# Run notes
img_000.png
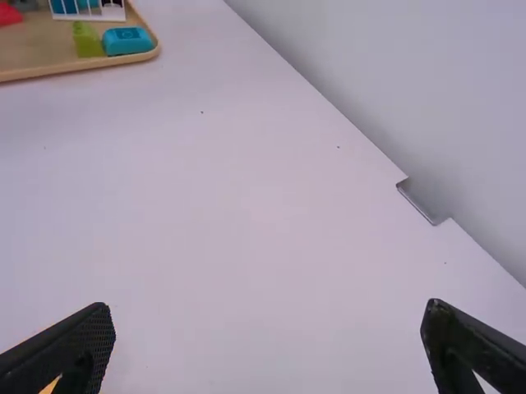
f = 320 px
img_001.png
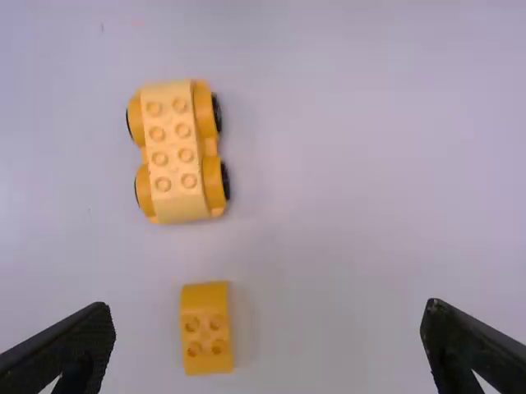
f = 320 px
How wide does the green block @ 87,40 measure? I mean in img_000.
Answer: Side to side, the width of the green block @ 87,40 is about 32 mm.
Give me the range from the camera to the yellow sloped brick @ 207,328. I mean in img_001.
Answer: By my estimate, the yellow sloped brick @ 207,328 is 208 mm from the camera.
